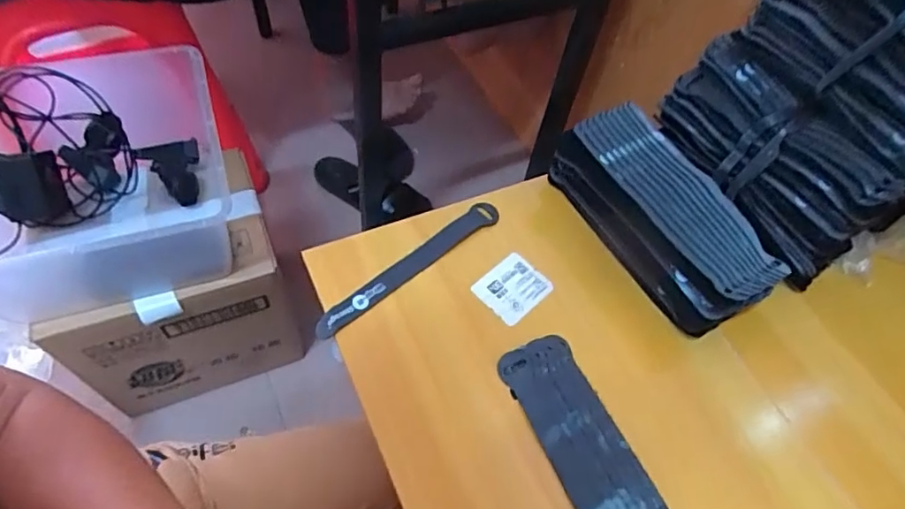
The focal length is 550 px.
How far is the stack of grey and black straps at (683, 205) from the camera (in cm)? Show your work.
Opposite edges: (581, 121), (744, 309)
True size ≈ 21.9 cm
Apparent size = √((744 - 581)² + (309 - 121)²) = 249 px
Distance = focal length × true size / apparent size = 550 × 21.9 / 249 = 48.4 cm
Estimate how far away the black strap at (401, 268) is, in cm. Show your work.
Opposite edges: (316, 331), (495, 207)
True size ≈ 18.8 cm
Apparent size = √((495 - 316)² + (331 - 207)²) = 218 px
Distance = focal length × true size / apparent size = 550 × 18.8 / 218 = 47.4 cm
